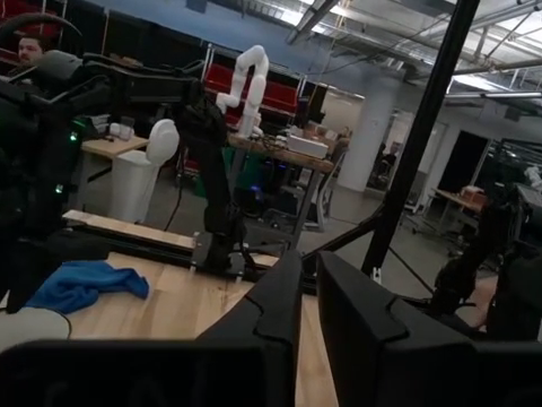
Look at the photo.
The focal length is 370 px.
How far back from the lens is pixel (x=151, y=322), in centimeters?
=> 62.8 cm.
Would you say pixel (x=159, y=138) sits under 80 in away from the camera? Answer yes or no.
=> no
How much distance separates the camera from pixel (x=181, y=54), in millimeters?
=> Pixel (x=181, y=54) sits about 4245 mm away.
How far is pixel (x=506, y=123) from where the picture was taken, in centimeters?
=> Depth: 519.2 cm.
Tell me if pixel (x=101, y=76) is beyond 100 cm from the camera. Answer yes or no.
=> no
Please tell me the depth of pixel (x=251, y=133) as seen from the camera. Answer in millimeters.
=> I'd estimate 2646 mm.
